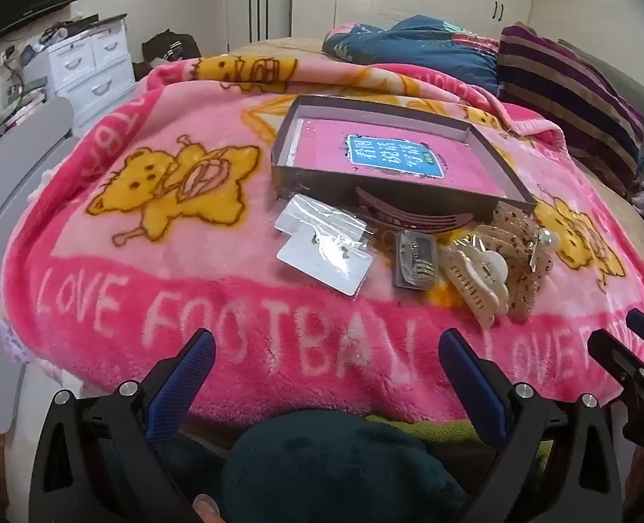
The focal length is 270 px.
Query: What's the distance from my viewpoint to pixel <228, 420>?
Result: 16.3 cm
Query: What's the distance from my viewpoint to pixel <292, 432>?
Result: 13.8 cm
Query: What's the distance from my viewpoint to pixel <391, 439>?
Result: 13.8 cm
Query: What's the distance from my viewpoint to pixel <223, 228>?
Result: 23.3 cm
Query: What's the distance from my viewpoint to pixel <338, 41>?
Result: 76.0 cm
